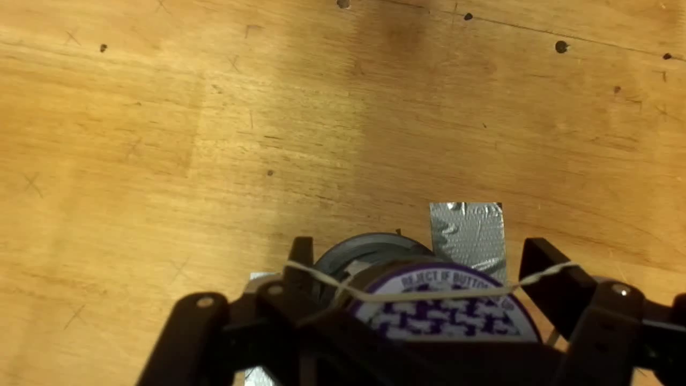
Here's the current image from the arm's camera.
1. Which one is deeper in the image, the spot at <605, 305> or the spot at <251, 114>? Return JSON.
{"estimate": "spot at <251, 114>"}
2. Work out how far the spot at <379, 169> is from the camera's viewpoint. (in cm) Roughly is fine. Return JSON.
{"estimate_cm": 26}
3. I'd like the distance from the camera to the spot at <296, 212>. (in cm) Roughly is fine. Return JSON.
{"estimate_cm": 25}
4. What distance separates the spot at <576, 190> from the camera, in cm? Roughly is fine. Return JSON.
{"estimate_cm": 26}
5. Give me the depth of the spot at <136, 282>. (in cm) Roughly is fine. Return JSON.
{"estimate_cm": 25}
